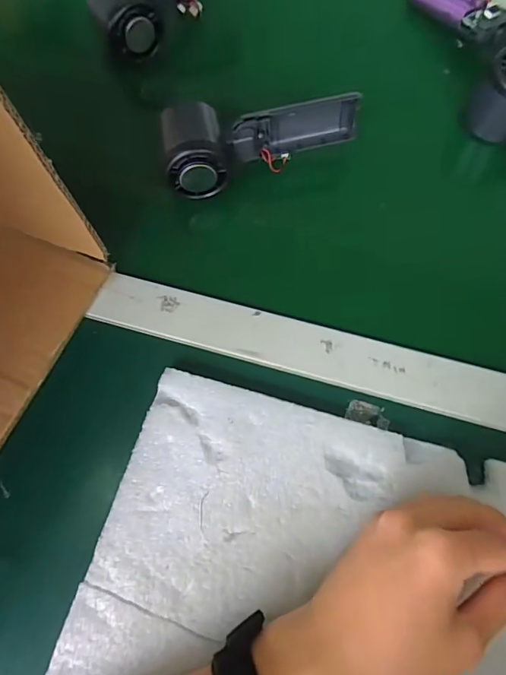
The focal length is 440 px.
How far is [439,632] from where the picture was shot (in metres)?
0.201

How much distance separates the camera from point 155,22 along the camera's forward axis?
40.5 centimetres

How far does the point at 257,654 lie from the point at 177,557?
73mm

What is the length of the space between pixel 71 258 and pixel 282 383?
189 millimetres

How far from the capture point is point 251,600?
258 mm

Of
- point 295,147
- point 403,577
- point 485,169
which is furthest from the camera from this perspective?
point 485,169

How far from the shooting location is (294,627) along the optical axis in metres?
0.219

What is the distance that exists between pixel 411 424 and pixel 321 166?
25.3cm

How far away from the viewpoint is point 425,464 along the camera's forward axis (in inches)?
11.21

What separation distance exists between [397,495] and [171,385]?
16.5cm

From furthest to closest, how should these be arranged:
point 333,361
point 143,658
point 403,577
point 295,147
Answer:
point 295,147 → point 333,361 → point 143,658 → point 403,577

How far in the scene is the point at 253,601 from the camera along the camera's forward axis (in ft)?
0.846

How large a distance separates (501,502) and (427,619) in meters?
0.107

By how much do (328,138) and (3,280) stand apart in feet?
0.953

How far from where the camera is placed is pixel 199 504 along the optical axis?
0.275 m

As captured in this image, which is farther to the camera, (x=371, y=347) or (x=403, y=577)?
(x=371, y=347)

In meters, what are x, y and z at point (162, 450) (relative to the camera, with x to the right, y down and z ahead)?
(-0.060, 0.074, 0.288)

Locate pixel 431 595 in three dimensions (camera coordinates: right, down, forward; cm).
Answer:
(8.3, 11.9, 20.2)

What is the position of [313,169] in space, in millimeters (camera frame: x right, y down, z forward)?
(57, -159, 415)

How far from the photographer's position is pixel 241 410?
29.5 centimetres

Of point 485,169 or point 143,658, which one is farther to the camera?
point 485,169

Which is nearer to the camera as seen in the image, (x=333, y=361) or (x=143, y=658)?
(x=143, y=658)

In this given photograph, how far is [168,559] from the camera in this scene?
0.872 feet
